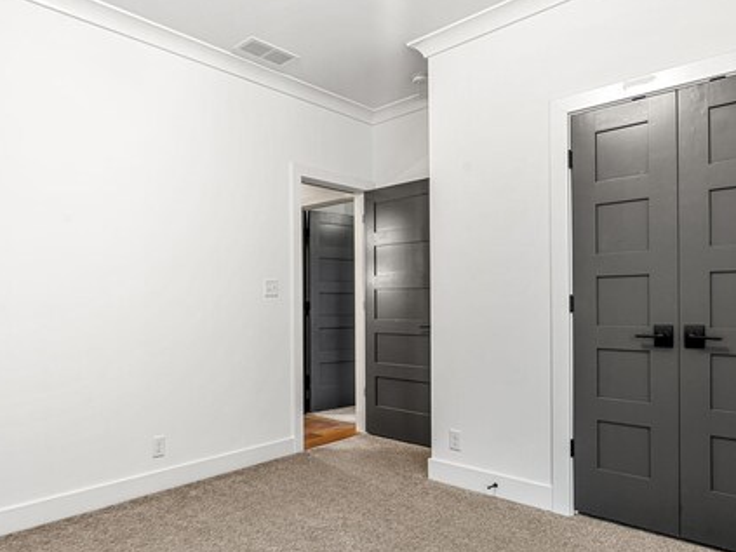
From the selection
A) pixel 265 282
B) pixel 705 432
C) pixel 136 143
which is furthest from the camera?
pixel 265 282

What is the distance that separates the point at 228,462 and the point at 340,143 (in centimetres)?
278

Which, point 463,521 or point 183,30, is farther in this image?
point 183,30

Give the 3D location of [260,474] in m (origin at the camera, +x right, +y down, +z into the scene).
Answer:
(-0.76, 1.39, 3.66)

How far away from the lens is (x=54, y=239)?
113 inches

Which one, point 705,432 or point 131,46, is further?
point 131,46

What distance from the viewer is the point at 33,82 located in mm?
2841

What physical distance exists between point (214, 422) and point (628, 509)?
2.53 m

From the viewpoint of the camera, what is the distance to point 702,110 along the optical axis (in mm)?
2794

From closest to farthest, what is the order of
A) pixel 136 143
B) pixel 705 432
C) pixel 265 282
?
pixel 705 432
pixel 136 143
pixel 265 282

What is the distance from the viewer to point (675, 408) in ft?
9.24

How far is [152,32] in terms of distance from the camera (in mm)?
3387

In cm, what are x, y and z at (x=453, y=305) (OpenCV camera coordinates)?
(54, 20, 362)

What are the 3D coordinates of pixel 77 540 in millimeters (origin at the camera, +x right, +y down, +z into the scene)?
(-1469, 1337, 2524)

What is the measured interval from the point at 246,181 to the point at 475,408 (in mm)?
2252

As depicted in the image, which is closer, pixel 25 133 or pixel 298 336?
pixel 25 133

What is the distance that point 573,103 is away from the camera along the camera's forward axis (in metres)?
3.17

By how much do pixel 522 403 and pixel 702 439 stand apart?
87cm

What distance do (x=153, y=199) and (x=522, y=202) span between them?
2281mm

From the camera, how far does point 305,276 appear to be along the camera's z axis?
5.82 meters

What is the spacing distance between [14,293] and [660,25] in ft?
11.8

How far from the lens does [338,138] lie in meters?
4.74

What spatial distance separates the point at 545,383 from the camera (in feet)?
10.5
